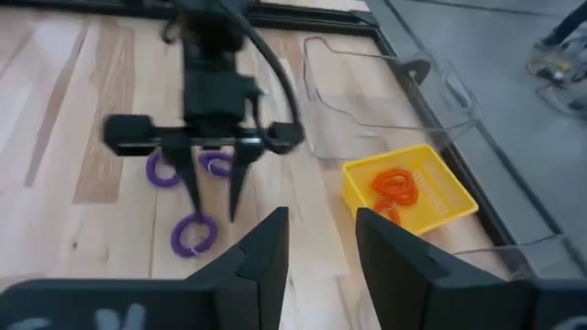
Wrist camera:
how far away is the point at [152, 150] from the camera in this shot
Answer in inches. 11.2 in
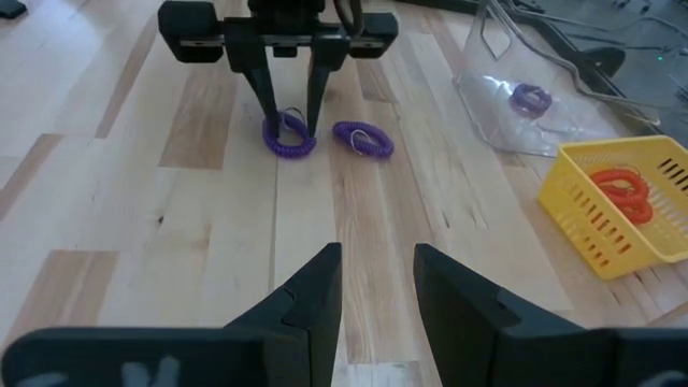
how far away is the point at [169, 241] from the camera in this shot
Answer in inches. 9.0 in
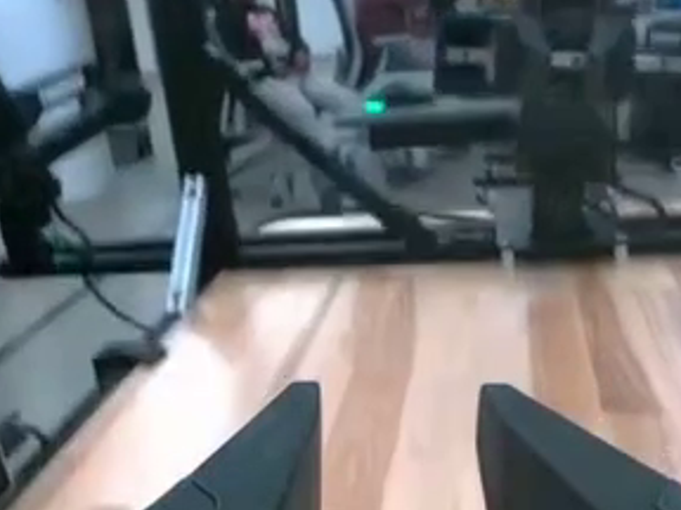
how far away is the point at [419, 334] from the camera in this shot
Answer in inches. 25.5 in
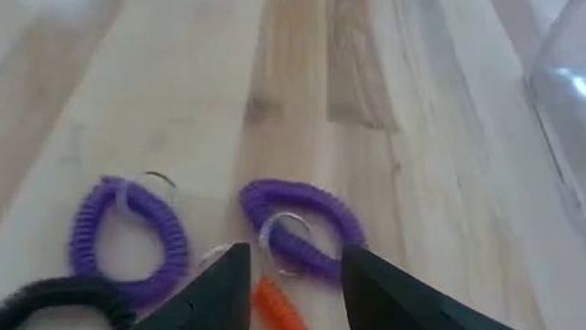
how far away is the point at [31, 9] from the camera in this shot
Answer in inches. 9.4 in
